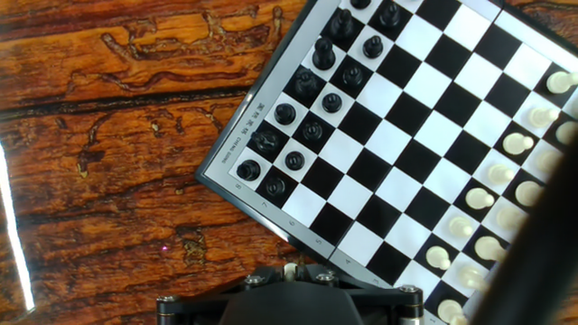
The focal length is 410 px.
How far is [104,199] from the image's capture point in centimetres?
30.7

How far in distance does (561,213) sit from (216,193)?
23.4 centimetres

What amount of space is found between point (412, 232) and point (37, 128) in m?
0.286

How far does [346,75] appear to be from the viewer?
0.266 meters

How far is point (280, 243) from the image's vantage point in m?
0.298

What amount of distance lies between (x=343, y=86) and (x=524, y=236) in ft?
0.505

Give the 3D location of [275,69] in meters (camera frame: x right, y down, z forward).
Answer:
(-0.012, -0.068, 0.280)

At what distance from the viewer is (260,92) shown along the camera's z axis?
281 millimetres

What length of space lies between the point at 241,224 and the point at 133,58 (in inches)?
5.78

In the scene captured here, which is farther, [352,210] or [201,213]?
[201,213]

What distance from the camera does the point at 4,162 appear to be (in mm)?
313

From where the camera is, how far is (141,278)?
1.004 feet

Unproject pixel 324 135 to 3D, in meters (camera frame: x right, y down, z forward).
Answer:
(0.022, -0.022, 0.278)

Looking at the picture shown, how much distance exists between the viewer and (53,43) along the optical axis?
309mm

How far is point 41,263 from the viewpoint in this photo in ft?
1.023

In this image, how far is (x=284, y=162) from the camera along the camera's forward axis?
279 mm

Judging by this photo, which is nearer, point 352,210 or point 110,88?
point 352,210

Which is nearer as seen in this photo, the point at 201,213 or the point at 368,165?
the point at 368,165

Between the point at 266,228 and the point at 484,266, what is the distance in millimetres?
150

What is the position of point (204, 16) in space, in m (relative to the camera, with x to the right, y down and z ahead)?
(-0.064, -0.111, 0.299)

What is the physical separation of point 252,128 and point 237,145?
16 millimetres
